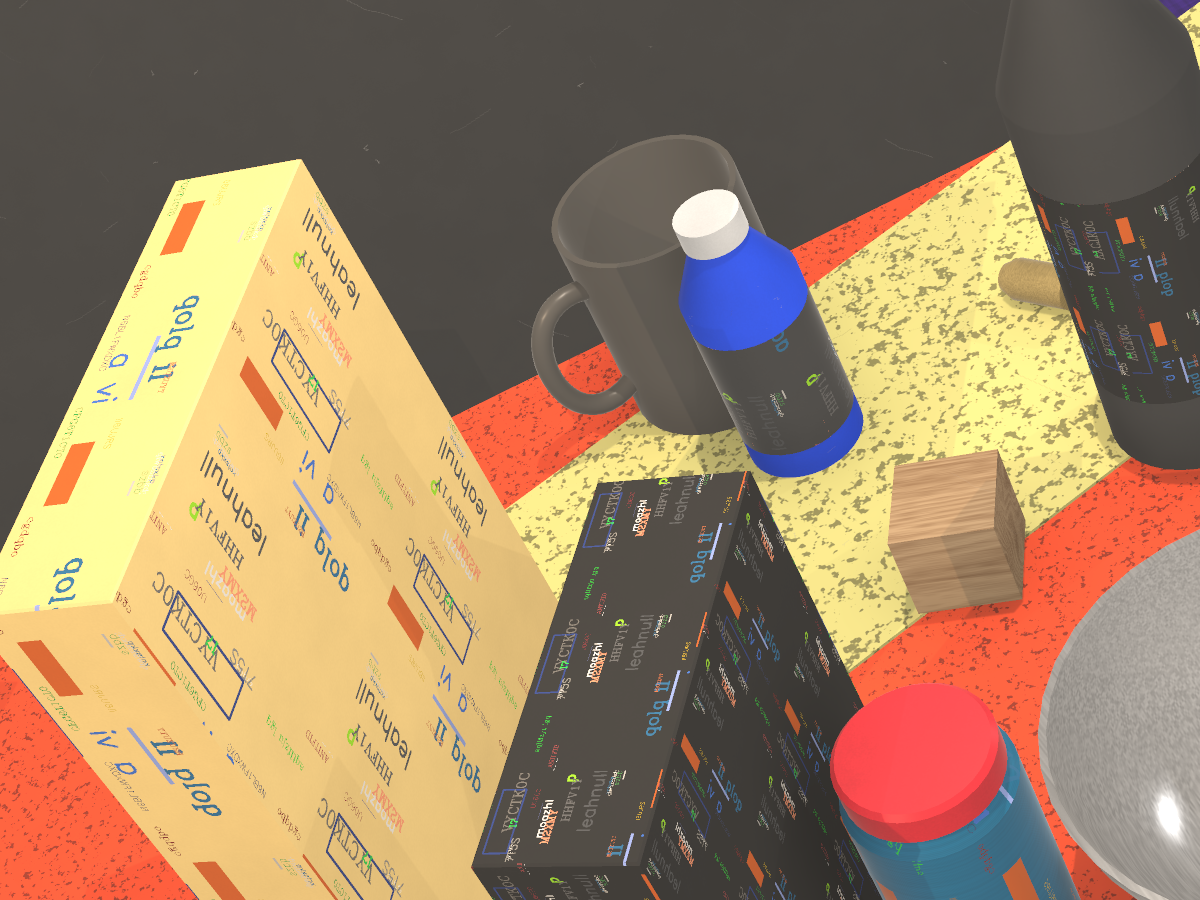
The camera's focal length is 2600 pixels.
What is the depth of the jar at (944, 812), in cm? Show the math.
True size ≈ 6.2 cm
Edge pixels: (857, 850), (1027, 777)
Apparent size = √((1027 − 857)² + (850 − 777)²) = 185 px
Distance = focal length × true size ÷ apparent size = 2600 × 6.2 ÷ 185 = 87.1 cm
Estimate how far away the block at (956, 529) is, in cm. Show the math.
True size ≈ 6.2 cm
Edge pixels: (946, 457), (967, 606)
Apparent size = √((967 − 946)² + (606 − 457)²) = 150 px
Distance = focal length × true size ÷ apparent size = 2600 × 6.2 ÷ 150 = 107.5 cm
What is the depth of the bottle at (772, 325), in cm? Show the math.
True size ≈ 5.4 cm
Edge pixels: (703, 358), (815, 306)
Apparent size = √((815 − 703)² + (358 − 306)²) = 123 px
Distance = focal length × true size ÷ apparent size = 2600 × 5.4 ÷ 123 = 114.1 cm
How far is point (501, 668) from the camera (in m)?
1.023
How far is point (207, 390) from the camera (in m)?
0.849
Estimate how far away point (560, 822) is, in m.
0.795
